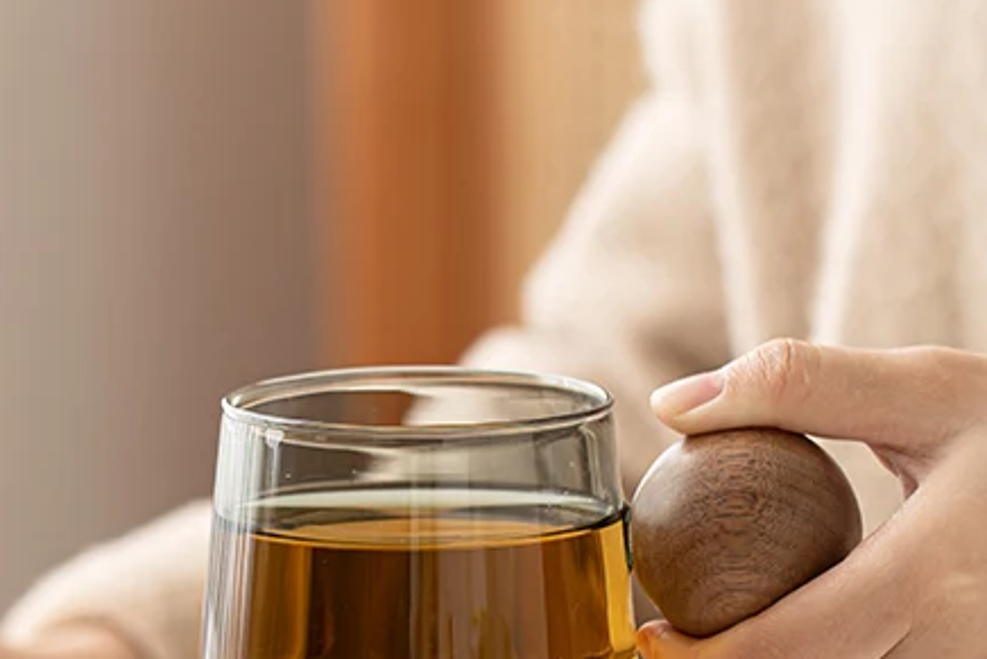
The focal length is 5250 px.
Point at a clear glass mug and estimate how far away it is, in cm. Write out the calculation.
Location: (419, 578)
Edges: (207, 603), (625, 558)
Apparent span = √((625 - 207)² + (603 - 558)²) = 420 px
Real span ≈ 8.6 cm
Depth = focal length · real span / apparent span = 5250 · 8.6 / 420 = 107.5 cm
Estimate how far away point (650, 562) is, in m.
1.099
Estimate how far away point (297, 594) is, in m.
1.073
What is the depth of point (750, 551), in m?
1.094
